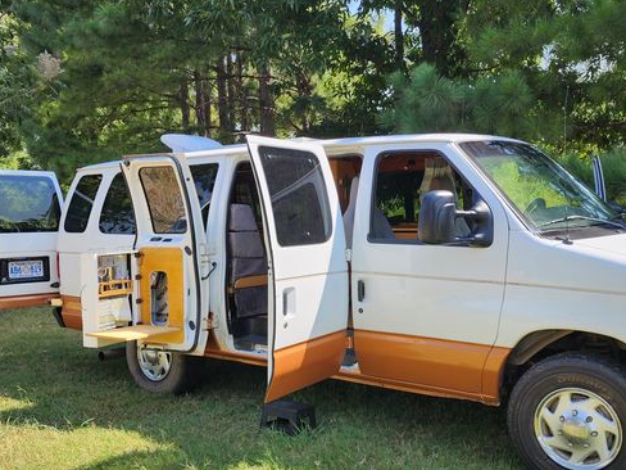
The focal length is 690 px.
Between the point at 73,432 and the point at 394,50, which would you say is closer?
the point at 73,432

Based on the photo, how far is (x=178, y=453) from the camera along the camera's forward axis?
470 centimetres

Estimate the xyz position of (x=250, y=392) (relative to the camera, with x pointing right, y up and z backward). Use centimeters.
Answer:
(-56, -143, -619)

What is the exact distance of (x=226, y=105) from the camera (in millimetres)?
13908

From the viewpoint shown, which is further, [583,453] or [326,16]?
[326,16]

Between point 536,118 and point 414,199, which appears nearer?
point 414,199

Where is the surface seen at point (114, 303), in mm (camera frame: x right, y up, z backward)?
(-1673, -583, -5830)

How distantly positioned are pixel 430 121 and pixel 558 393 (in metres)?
3.72

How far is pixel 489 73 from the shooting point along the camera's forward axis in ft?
26.3

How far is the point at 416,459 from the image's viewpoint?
174 inches

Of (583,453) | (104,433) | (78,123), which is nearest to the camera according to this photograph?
(583,453)

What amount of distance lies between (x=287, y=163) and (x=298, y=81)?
723 cm

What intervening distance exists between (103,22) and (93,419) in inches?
291

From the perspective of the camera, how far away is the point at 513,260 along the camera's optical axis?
4.23m

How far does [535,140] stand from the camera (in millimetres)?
6888

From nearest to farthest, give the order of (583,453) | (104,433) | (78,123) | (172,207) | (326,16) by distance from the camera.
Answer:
(583,453), (104,433), (172,207), (326,16), (78,123)

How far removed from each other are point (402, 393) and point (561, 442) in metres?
1.95

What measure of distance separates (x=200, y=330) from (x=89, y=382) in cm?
193

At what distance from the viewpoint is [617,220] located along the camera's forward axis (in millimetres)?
4818

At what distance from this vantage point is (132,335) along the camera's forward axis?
5.52 meters

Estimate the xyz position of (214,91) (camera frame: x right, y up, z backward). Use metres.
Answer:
(-2.38, 3.47, -16.94)

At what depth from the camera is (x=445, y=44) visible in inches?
375

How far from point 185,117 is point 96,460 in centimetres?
1079
